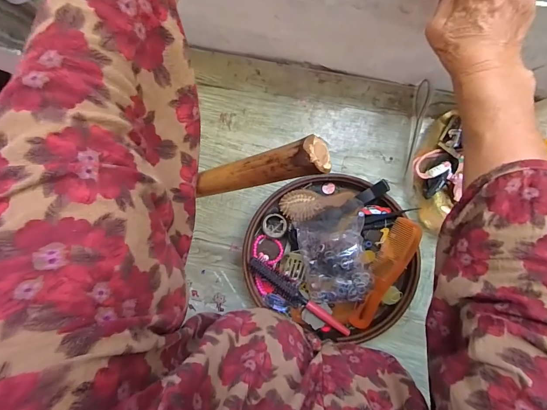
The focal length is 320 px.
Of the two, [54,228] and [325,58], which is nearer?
[54,228]

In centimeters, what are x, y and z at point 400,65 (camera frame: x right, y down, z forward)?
(19.7, -21.6, 49.1)

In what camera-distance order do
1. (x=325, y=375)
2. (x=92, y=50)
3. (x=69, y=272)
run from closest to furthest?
(x=69, y=272) < (x=92, y=50) < (x=325, y=375)

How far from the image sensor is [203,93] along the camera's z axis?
0.627m

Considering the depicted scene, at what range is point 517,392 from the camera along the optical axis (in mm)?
218

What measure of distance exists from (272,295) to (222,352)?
12.97 inches

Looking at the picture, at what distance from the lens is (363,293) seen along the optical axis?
548 mm

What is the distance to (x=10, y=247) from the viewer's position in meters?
0.152

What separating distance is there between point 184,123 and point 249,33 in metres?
0.342

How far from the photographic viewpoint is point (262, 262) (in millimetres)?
594

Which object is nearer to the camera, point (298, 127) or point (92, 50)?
point (92, 50)

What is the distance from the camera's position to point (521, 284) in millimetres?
249

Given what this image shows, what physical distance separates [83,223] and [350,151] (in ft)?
1.625

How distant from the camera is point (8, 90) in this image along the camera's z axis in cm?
17.8

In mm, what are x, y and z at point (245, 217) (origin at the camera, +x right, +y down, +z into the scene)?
(-55, 24, 616)

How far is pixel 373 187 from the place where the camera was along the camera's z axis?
52.0 cm

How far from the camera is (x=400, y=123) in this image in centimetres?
55.8

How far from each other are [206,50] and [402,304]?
1.960ft

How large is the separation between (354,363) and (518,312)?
0.559 ft

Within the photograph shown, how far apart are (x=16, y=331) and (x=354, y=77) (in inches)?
23.47

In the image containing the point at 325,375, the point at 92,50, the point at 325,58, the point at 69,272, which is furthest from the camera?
the point at 325,58

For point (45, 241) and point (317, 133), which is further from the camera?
point (317, 133)

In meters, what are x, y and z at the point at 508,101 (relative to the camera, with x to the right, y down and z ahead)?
(0.209, -0.092, 0.284)
